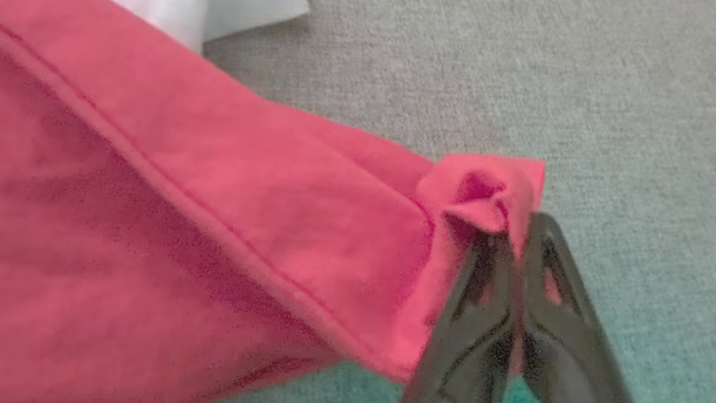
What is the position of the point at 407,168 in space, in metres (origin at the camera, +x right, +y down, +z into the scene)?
(0.010, -0.007, 0.123)

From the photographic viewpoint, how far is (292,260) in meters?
0.103

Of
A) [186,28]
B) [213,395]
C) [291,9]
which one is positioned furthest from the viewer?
[291,9]

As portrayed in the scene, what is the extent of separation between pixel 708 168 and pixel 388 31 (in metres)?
0.105

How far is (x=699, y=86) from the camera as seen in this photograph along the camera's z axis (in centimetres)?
17.1

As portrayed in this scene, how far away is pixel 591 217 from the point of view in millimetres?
145

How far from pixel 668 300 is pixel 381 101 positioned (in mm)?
91

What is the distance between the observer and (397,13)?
18.4cm

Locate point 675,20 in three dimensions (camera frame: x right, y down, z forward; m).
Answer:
(0.114, -0.065, 0.189)

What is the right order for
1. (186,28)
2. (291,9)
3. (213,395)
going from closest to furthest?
1. (213,395)
2. (186,28)
3. (291,9)

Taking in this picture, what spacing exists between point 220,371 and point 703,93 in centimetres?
15.8

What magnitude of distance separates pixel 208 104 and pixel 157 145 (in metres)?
0.011

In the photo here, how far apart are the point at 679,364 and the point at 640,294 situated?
18 mm

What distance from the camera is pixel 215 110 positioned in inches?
4.45

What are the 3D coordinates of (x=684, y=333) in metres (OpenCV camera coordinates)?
(0.076, 0.032, 0.128)

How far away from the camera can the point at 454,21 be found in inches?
7.20

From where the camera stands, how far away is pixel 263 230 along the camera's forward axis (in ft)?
0.341

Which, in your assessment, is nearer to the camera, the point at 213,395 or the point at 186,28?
the point at 213,395

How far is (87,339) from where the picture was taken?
0.112 meters

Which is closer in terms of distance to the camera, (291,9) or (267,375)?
(267,375)

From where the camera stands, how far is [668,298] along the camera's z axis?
0.434ft
